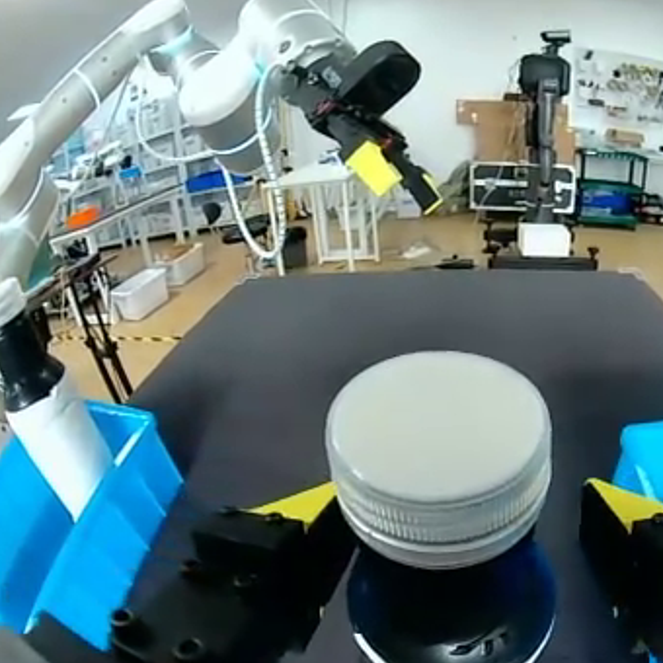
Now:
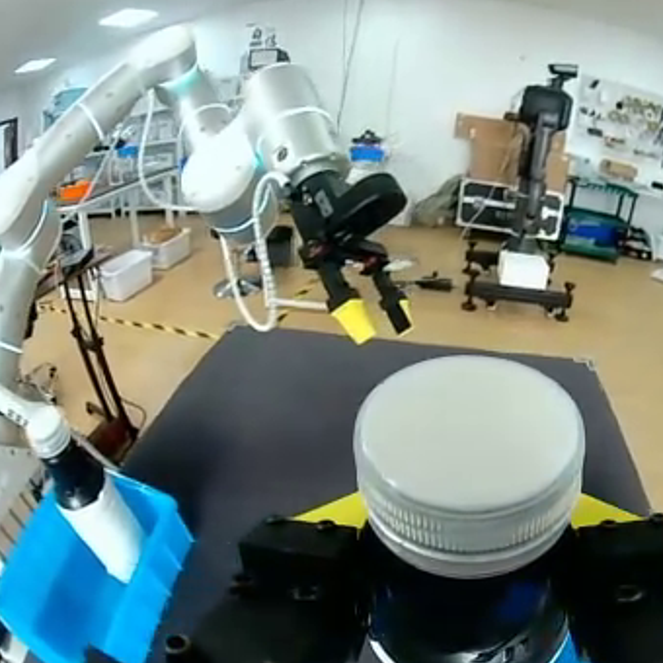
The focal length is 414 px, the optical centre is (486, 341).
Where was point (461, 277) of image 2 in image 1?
[481, 256]
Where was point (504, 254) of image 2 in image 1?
[522, 227]
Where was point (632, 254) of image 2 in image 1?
[650, 220]
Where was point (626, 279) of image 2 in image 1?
[648, 243]
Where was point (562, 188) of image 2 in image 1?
[571, 160]
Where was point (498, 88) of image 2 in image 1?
[494, 71]
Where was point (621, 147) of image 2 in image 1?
[623, 115]
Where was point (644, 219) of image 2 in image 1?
[657, 183]
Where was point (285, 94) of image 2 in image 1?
[283, 2]
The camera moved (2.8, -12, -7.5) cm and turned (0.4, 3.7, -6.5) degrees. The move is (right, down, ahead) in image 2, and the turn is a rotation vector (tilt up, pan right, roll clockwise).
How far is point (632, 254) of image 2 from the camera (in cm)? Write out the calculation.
Match in image 1: (650, 220)
Lens distortion: too large to triangulate
Estimated depth ≈ 401.4 cm
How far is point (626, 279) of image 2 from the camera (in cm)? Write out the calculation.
Match in image 1: (648, 243)
Lens distortion: too large to triangulate
Estimated depth ≈ 347.2 cm
